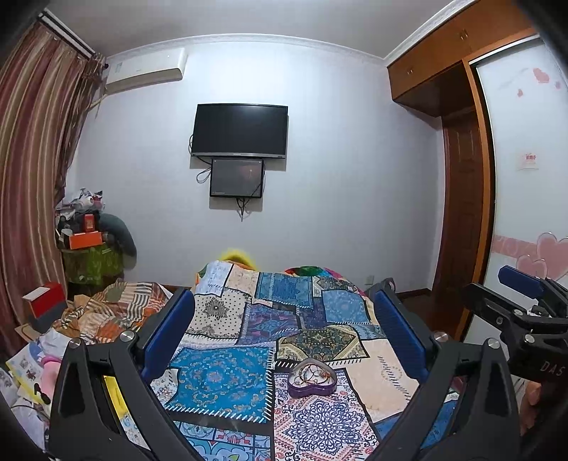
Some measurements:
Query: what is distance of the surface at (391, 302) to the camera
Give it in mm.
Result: 95 mm
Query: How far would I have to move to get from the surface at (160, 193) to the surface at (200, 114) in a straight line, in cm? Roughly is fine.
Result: 72 cm
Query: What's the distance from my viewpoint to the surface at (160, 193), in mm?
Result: 1567 mm
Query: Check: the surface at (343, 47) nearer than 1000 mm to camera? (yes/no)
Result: No
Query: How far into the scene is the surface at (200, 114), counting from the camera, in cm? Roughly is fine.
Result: 146 cm
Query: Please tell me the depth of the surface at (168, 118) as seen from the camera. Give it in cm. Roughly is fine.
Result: 149 cm
